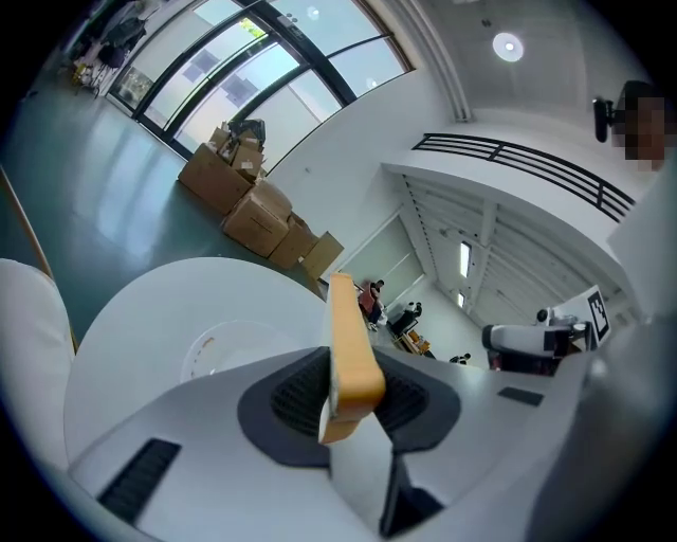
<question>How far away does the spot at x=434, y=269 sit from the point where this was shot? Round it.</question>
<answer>Along the camera's viewing axis, the spot at x=434, y=269 is 5.3 m out.</answer>
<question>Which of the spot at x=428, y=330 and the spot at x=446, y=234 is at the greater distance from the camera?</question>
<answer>Comparing the spot at x=428, y=330 with the spot at x=446, y=234, the object at greater depth is the spot at x=428, y=330.</answer>
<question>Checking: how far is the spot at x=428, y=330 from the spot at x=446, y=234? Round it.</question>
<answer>Measured in 3D, the distance from the spot at x=428, y=330 to the spot at x=446, y=234 is 4.2 m.</answer>
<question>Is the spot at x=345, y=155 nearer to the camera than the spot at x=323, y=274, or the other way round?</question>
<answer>Of the spot at x=345, y=155 and the spot at x=323, y=274, the one nearer the lens is the spot at x=345, y=155.</answer>
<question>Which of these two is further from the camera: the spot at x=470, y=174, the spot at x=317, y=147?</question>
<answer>Between the spot at x=317, y=147 and the spot at x=470, y=174, the one that lies farther from the camera is the spot at x=317, y=147.</answer>
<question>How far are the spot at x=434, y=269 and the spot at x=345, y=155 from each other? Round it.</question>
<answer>Taking depth into account, the spot at x=434, y=269 and the spot at x=345, y=155 are 4.9 m apart.</answer>
